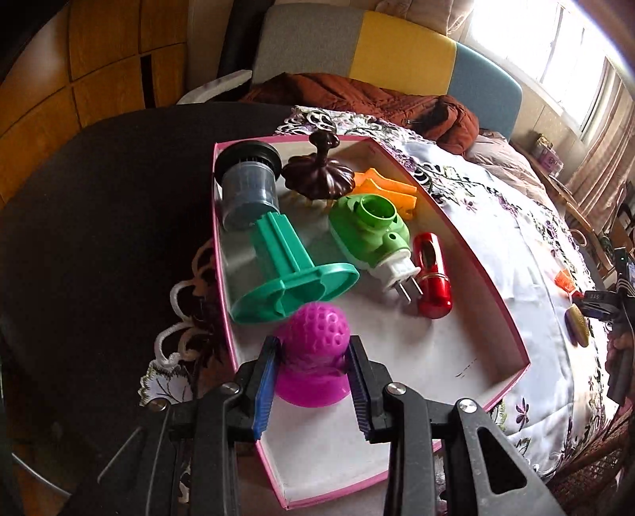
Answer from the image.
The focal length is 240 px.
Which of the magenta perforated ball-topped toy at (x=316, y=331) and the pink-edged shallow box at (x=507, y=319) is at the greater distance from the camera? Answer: The pink-edged shallow box.
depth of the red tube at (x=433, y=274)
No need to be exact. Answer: 16 cm.
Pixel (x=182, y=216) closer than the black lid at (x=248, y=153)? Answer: Nope.
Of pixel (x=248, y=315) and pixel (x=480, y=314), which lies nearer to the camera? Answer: Pixel (x=248, y=315).
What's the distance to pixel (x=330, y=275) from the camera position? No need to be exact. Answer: 14 cm.
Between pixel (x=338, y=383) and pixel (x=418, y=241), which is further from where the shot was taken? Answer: Pixel (x=418, y=241).
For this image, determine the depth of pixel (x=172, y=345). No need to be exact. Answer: 13 cm.
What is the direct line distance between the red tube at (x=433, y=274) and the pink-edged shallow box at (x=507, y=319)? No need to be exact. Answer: 7 cm.
